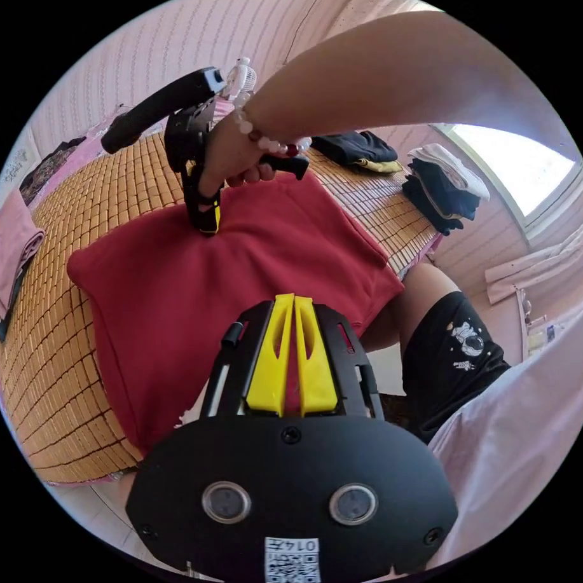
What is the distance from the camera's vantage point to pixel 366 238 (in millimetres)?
277

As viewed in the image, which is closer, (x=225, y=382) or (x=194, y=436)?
(x=194, y=436)

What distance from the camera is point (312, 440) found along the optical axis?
0.043 m

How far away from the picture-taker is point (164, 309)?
0.607 ft

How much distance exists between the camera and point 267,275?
23.5 centimetres

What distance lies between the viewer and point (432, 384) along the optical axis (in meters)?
0.217

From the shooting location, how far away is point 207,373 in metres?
0.173

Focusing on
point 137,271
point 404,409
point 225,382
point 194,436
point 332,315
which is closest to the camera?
point 194,436

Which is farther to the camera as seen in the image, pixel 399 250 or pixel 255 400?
pixel 399 250

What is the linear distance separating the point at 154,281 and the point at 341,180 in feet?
1.608

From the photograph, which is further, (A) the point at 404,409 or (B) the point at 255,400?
(A) the point at 404,409

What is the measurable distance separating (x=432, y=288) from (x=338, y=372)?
380mm

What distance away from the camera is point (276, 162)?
181 mm

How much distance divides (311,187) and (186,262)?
234 mm

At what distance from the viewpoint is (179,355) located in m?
0.172

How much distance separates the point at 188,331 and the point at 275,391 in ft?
0.545

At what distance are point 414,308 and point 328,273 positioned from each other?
0.231 metres

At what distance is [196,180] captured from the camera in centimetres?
15.7

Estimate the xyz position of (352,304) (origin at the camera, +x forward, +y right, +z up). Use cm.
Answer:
(26.2, 9.2, -1.9)

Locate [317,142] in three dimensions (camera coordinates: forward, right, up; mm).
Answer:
(479, 83, 501)

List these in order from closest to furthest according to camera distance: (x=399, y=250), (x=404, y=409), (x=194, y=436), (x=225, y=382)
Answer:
(x=194, y=436), (x=225, y=382), (x=404, y=409), (x=399, y=250)

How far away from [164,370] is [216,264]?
0.477ft

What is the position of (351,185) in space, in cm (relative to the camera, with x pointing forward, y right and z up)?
(43.9, 16.6, 30.0)
